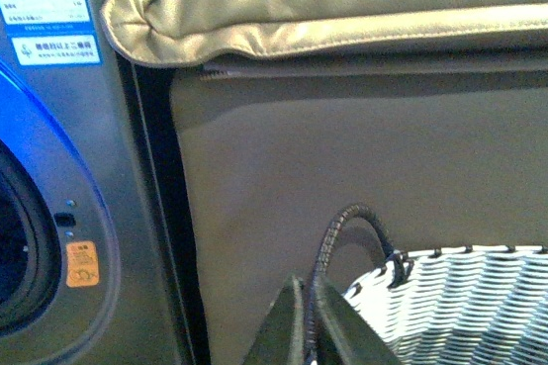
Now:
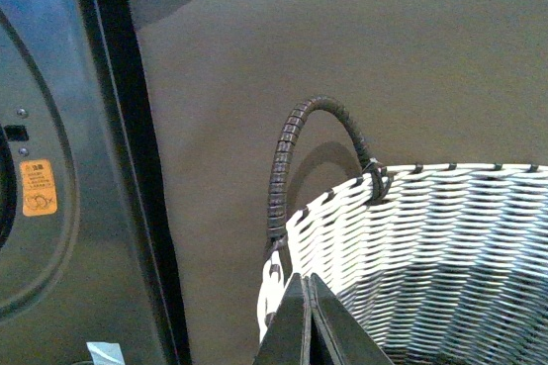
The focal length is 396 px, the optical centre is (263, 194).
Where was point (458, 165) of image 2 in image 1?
[474, 248]
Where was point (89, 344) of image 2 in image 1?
out of view
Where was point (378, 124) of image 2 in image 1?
[400, 212]
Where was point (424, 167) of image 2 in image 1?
[443, 251]
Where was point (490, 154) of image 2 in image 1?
[503, 238]
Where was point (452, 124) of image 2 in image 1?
[469, 213]
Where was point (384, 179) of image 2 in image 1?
[405, 265]
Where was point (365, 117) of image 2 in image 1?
[388, 207]
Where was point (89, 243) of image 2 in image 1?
[127, 311]
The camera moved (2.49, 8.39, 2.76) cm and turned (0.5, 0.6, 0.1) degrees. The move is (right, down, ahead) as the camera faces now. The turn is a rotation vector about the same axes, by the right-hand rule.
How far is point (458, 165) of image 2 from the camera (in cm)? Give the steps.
Same point in image 1: (474, 248)
Lens distortion: small
Corrected for the turn = (474, 248) rotated by (-0.5, -0.6, -0.1) degrees = (469, 251)
Disparity in y = 251 − 165 = 86 px
Pixels from centre = 251 − 194 = 57 px
Depth = (focal length × move down − pixels from centre × move ahead) / disparity = (396 × 8.39 − 57 × 2.76) / 86 = (3322.44 − 157.32) / 86 = 3165.12 / 86 = 36.8 cm
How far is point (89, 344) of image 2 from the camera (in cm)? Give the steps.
Same point in image 1: out of view, so can't triangulate
Depth by eye ≈ 48.9 cm
